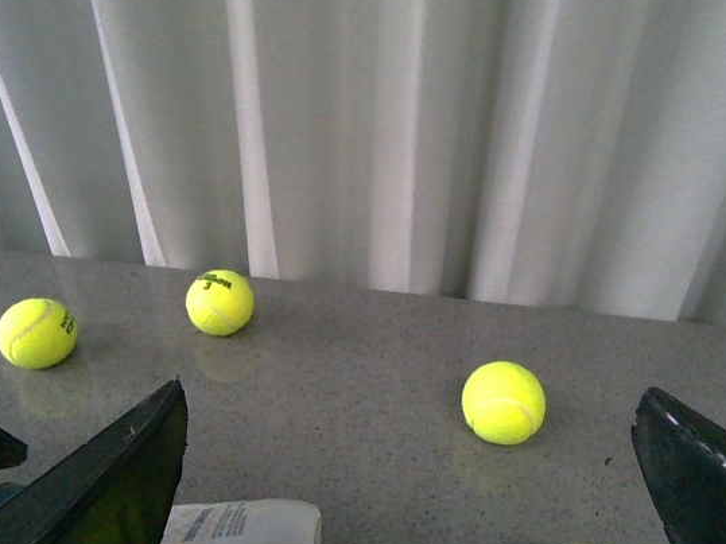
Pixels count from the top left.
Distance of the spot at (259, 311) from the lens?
approximately 0.621 metres

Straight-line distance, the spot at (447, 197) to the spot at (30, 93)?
approximately 0.476 metres

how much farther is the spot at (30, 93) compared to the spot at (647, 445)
approximately 0.489 metres

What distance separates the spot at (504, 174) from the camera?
approximately 0.571 metres

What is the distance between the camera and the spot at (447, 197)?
approximately 0.603 metres

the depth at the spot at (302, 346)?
approximately 0.567 metres

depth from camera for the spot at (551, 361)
approximately 0.556 metres

